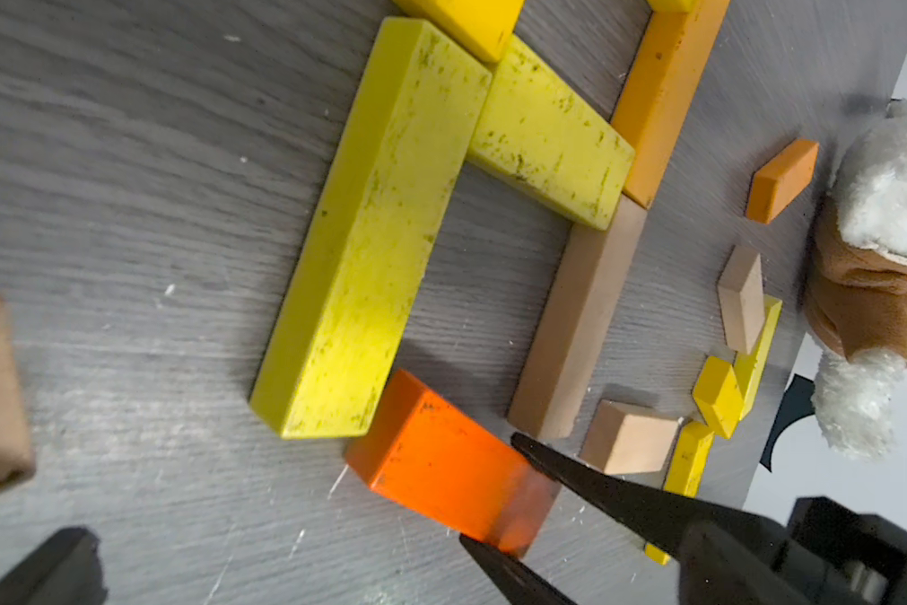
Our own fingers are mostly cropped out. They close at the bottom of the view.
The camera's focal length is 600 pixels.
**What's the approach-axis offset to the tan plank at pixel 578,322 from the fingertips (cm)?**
11 centimeters

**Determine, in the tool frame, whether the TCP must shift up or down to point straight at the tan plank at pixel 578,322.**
down

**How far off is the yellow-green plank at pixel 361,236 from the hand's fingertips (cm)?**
6 centimeters

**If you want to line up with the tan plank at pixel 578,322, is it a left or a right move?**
right

